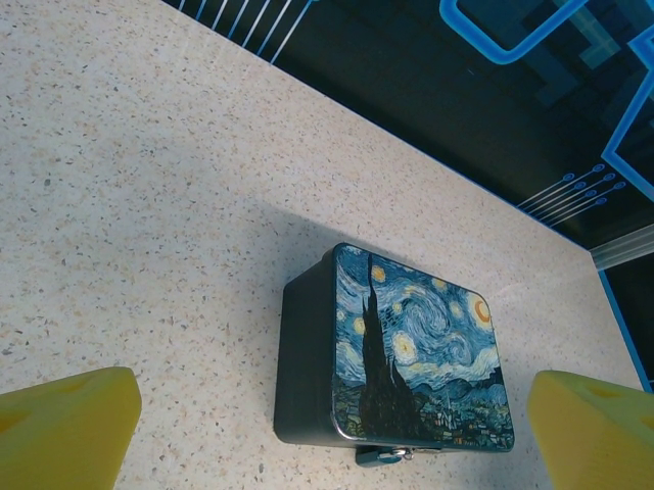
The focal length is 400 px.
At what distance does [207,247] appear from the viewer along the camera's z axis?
306mm

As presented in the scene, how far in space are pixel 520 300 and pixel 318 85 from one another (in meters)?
0.404

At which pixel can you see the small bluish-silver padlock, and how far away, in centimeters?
(386, 456), 28.3 centimeters

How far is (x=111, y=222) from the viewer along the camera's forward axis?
0.891ft

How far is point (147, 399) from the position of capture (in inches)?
9.35

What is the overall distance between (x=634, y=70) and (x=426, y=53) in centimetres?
26.4

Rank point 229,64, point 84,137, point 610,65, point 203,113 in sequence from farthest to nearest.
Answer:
point 610,65 > point 229,64 > point 203,113 > point 84,137

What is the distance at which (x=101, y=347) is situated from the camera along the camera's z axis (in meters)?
0.235

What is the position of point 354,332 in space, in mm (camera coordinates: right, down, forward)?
(17, 56, 255)

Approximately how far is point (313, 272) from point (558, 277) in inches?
21.53

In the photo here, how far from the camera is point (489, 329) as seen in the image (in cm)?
34.5

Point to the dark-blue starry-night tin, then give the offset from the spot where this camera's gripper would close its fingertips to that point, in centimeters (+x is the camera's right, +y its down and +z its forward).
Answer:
[419, 351], offset (6.4, 4.2, 18.9)

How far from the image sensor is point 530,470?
1.352 ft

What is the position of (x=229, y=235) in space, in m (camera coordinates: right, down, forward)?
(-0.079, -0.007, 0.322)

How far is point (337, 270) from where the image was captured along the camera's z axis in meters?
0.270

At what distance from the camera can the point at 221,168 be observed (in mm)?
347

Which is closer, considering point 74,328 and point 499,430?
point 74,328

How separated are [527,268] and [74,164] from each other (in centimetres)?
60.1

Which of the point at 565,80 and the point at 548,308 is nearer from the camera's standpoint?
the point at 565,80
